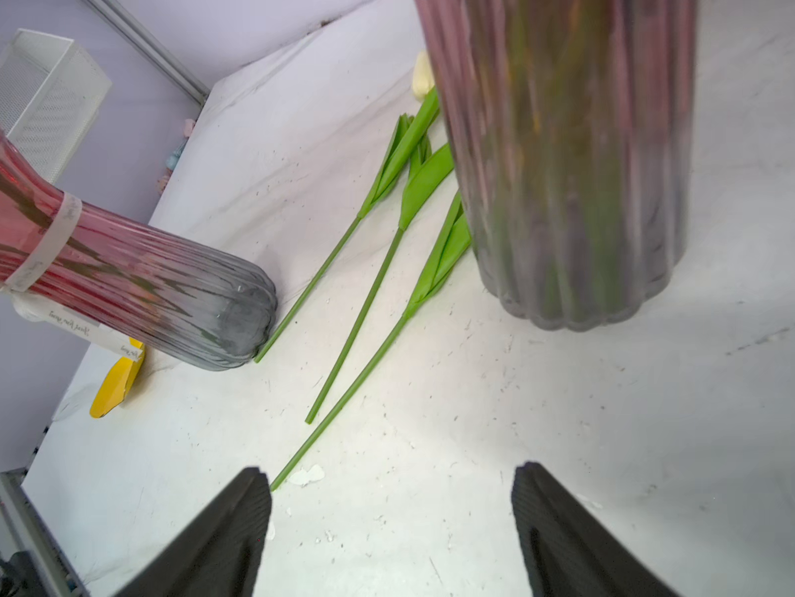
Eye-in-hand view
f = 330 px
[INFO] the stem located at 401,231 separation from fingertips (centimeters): 21.5
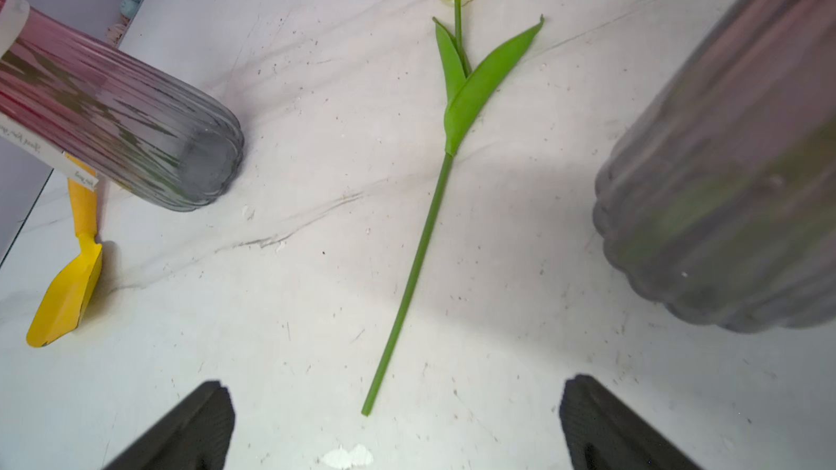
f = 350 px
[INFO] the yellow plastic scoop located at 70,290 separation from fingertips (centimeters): 40.9
